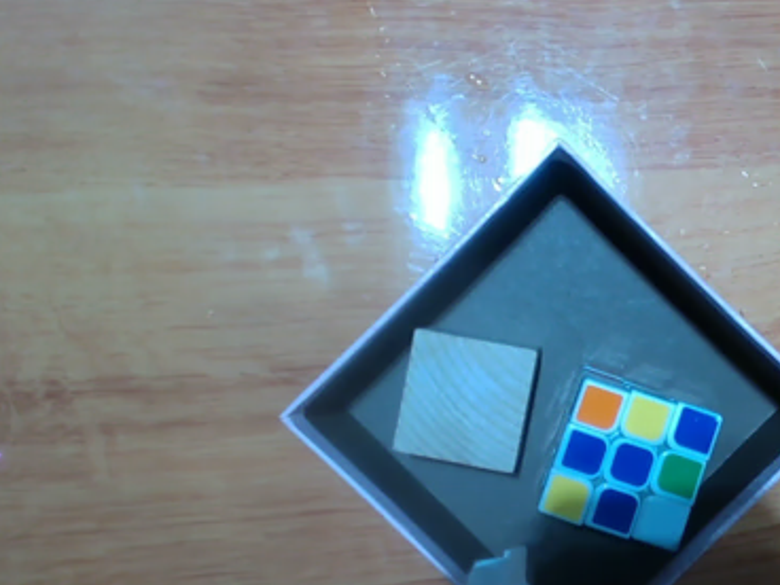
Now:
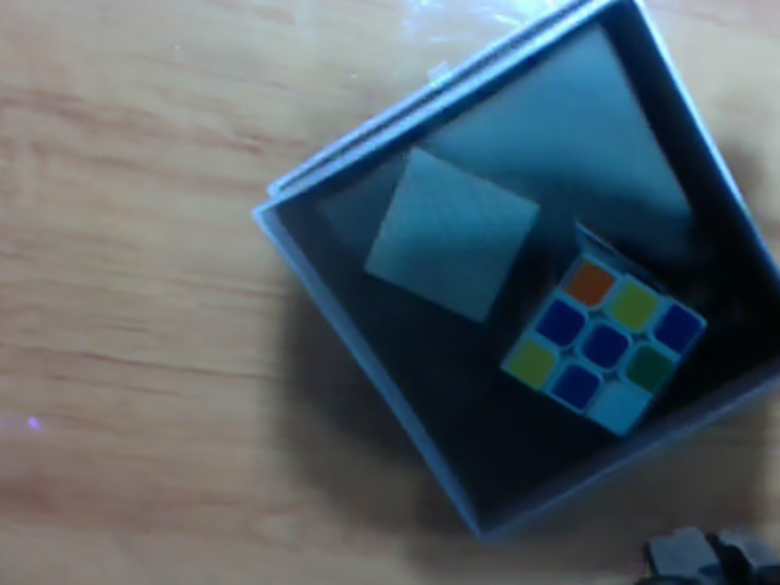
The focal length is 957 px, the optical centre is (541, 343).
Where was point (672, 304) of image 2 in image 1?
[683, 407]
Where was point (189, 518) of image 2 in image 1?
out of view
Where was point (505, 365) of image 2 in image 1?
[542, 506]
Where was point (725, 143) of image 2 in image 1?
[705, 262]
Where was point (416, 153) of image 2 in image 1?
[418, 333]
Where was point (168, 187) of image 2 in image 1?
[222, 434]
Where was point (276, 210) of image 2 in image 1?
[303, 412]
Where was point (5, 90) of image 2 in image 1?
[73, 384]
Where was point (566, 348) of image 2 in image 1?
[596, 475]
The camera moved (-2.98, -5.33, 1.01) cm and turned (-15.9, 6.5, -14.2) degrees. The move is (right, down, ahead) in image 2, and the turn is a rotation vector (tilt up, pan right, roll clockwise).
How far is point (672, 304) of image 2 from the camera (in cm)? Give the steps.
Same point in image 1: (683, 407)
Lens distortion: small
Corrected for the turn = (683, 407) rotated by (15.9, -6.5, 14.2) degrees = (588, 161)
Parallax in y = 161 - 304 = -143 px
Pixels from centre = 161 - 343 = -182 px
Depth = (focal length * move down - pixels from centre * move ahead) / parallax = (957 * (-5.33) - (-182) * 1.01) / (-143) = (-5100.81 - (-183.82)) / (-143) = -4916.99 / (-143) = 34.4 cm
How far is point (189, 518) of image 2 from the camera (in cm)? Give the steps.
Same point in image 1: out of view, so can't triangulate
Depth ~ 43.4 cm
